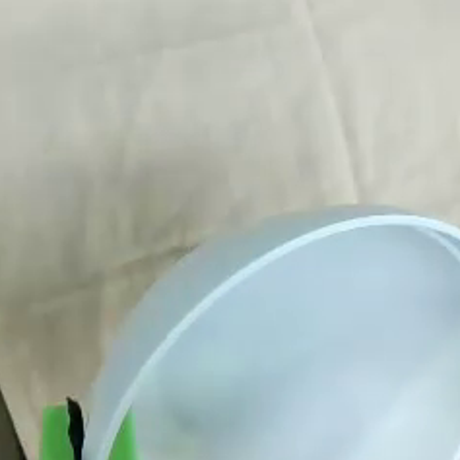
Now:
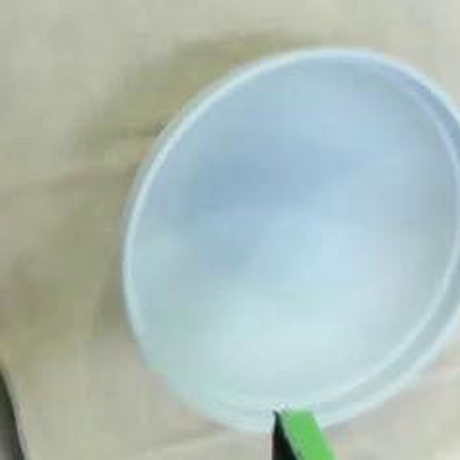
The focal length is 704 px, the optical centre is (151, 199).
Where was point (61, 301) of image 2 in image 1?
[18, 326]
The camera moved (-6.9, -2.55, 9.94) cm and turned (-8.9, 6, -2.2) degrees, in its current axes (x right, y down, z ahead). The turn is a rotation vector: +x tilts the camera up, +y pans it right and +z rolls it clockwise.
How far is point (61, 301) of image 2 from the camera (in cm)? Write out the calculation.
Same point in image 1: (18, 326)
Lens distortion: small
Corrected for the turn = (18, 326) rotated by (8.9, -6, 2.2) degrees = (-60, 210)
Shift in x = -60 - 61 = -121 px
Pixels from centre = -60 - 151 = -211 px
Depth = (focal length * move right - pixels from centre * move ahead) / shift = (704 * (-6.9) - (-211) * 9.94) / (-121) = (-4857.6 - (-2097.34)) / (-121) = -2760.26 / (-121) = 22.8 cm
